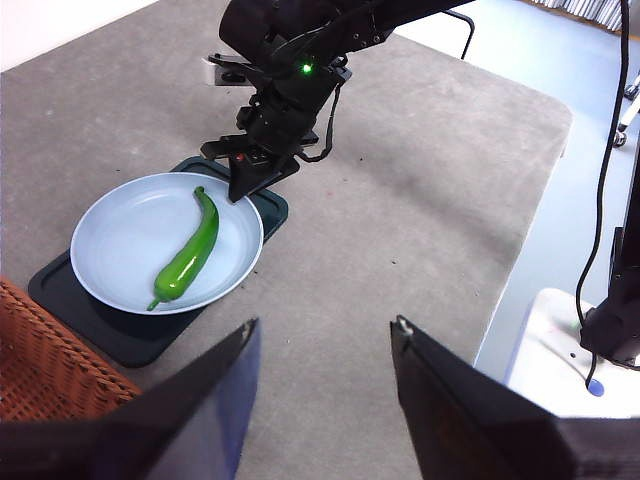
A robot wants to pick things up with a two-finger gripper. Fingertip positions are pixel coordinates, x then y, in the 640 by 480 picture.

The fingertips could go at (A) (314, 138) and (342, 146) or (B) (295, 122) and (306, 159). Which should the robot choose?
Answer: A

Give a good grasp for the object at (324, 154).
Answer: [[317, 139], [339, 146]]

